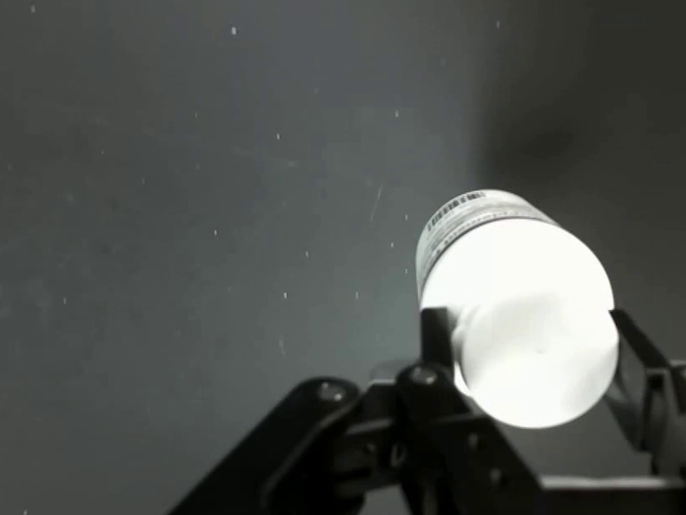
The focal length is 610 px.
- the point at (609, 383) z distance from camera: 14.9 cm
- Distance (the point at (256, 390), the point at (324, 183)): 14.5 cm
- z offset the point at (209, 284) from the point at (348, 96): 5.3 cm
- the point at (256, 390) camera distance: 40.5 cm
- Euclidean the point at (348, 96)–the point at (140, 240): 16.0 cm
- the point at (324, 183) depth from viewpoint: 35.8 cm
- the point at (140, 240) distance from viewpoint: 39.8 cm
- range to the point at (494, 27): 31.2 cm
